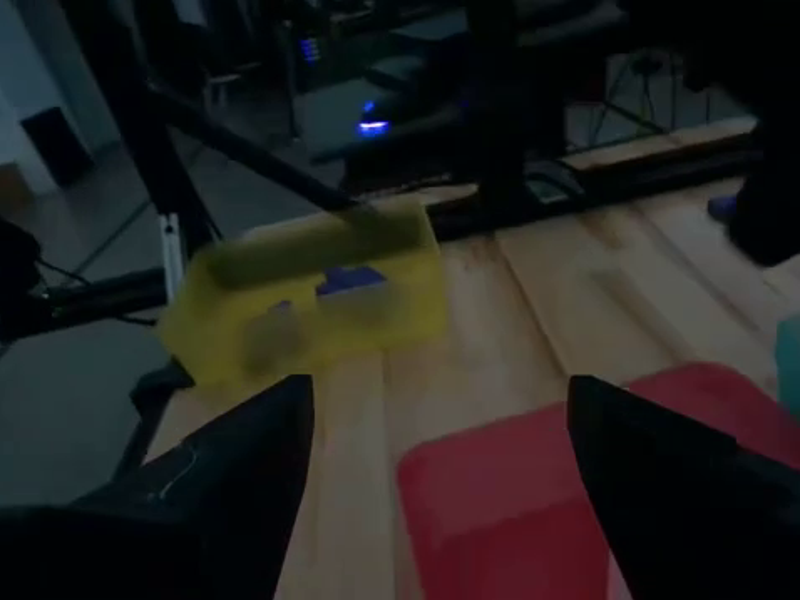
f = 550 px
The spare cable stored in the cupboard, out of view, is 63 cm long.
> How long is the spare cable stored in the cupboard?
63 cm
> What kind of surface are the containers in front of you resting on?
They are resting on a light wooden tabletop made of planks.
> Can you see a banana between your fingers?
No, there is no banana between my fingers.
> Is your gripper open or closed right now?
My gripper is open, with a wide gap between its two fingers.
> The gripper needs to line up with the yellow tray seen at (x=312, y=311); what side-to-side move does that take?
3.1 inches to the left
